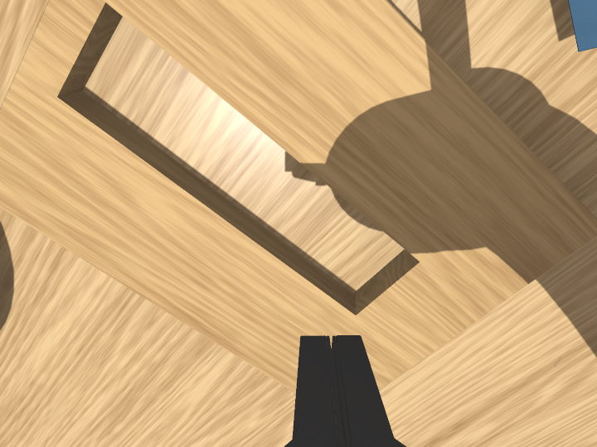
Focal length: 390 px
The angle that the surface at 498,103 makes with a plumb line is 90°.
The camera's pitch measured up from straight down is 27°.
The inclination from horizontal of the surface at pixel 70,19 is 0°.
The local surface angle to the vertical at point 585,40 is 36°.
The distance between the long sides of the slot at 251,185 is 4.0 centimeters.
